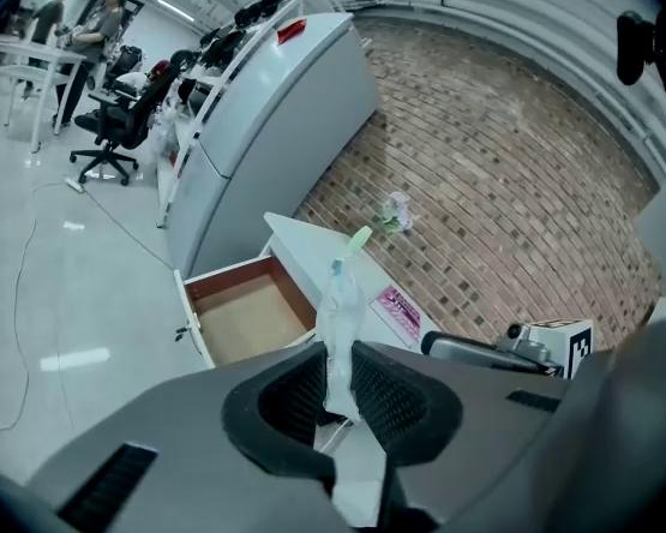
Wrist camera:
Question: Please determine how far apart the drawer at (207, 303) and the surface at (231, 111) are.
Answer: 86 centimetres

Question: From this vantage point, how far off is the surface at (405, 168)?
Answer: 88 centimetres

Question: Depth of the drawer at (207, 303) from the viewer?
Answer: 52 centimetres

